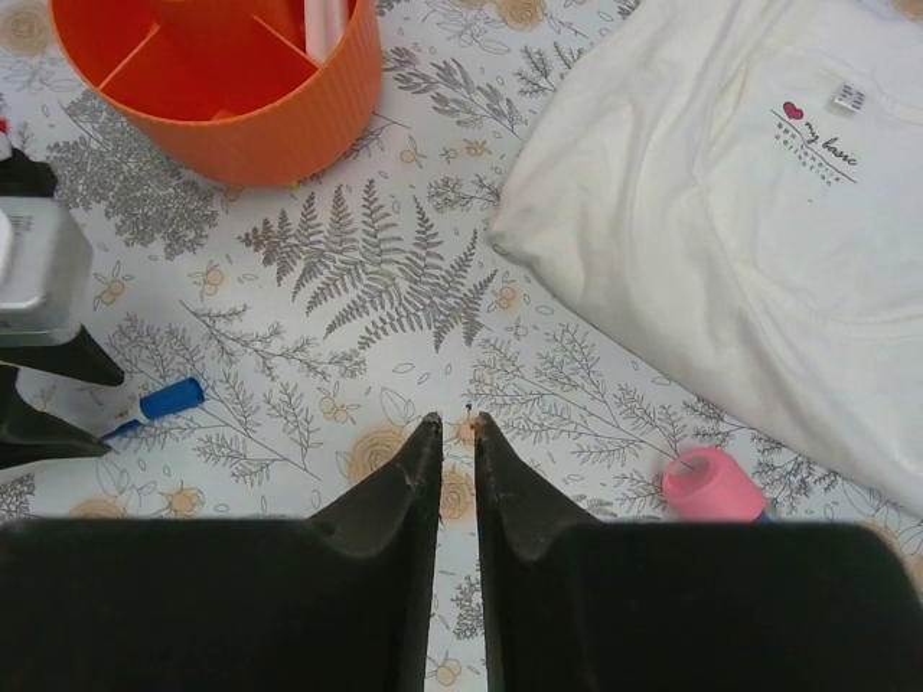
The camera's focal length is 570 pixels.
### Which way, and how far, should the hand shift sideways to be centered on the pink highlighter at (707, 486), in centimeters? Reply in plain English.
To line the gripper up with the pink highlighter at (707, 486), it needs to move 12.5 centimeters to the right.

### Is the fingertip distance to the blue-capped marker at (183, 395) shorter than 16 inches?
Yes.

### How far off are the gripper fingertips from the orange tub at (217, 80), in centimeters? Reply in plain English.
The gap from the gripper tips to the orange tub at (217, 80) is around 25.5 centimeters.

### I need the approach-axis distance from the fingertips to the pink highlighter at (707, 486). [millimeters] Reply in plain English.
The approach depth from the fingertips to the pink highlighter at (707, 486) is about 51 millimeters.

